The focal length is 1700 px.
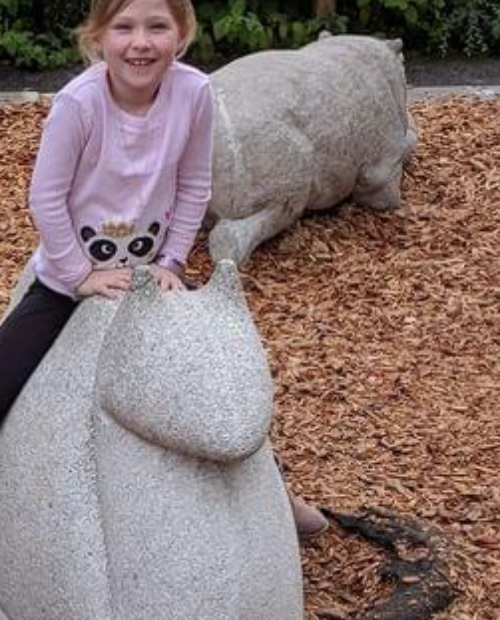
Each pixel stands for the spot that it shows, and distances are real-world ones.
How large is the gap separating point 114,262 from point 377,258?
9.90 ft

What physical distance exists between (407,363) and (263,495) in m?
2.15

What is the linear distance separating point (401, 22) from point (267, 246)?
4.23 meters

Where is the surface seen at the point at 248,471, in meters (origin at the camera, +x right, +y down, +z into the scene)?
(0.00, 0.34, 3.59)

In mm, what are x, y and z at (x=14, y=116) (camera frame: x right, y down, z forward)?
(-1123, -924, 8073)

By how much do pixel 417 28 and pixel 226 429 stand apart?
7.60m

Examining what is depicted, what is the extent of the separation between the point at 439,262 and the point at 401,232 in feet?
1.13

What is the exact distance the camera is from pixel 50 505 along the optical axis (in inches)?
140

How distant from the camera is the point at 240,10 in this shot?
33.5 feet

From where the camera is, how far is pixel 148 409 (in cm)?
344

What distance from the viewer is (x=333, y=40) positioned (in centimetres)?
736

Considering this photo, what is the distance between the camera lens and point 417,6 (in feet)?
34.6

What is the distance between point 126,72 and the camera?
364 cm

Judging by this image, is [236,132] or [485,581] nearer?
[485,581]

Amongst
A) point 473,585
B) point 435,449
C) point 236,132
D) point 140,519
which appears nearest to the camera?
point 140,519

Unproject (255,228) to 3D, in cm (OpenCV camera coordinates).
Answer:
(2, -31, 645)

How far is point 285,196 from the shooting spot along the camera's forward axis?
659 centimetres

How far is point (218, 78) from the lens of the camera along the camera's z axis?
685 centimetres

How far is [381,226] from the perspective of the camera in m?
7.02

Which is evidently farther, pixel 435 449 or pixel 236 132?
pixel 236 132

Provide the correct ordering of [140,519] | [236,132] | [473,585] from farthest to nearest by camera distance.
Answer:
[236,132] → [473,585] → [140,519]

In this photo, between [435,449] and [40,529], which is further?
[435,449]

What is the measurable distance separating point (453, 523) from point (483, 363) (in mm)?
1241
